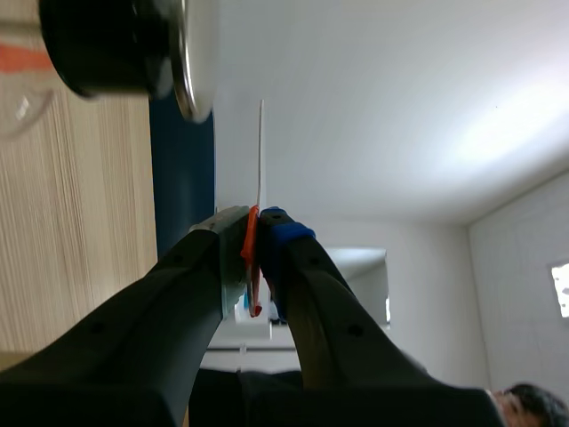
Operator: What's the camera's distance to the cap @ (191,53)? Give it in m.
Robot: Depth: 0.09 m.
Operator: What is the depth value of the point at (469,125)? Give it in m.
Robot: 1.54 m from the camera.
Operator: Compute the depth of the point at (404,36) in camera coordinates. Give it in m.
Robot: It's roughly 1.11 m from the lens.
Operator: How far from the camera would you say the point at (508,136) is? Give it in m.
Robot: 1.60 m or so.
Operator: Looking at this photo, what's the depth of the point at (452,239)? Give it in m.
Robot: It's about 2.73 m away.
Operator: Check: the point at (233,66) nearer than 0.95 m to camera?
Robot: No
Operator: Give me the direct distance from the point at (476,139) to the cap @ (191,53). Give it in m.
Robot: Around 1.82 m, point to point.
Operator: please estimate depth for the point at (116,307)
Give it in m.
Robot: 0.07 m from the camera.
